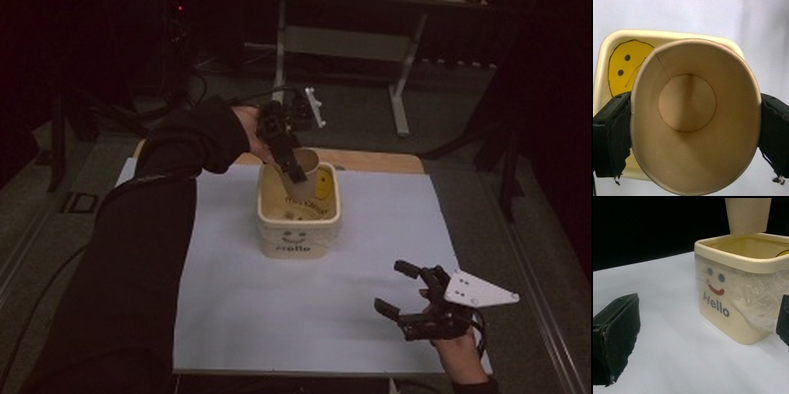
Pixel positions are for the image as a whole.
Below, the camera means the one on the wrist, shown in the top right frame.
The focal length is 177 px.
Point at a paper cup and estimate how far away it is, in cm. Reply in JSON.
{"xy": [692, 114], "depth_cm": 15.9}
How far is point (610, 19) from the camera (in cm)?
35.7
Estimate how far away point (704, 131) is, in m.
0.151
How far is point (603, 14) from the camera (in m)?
0.358
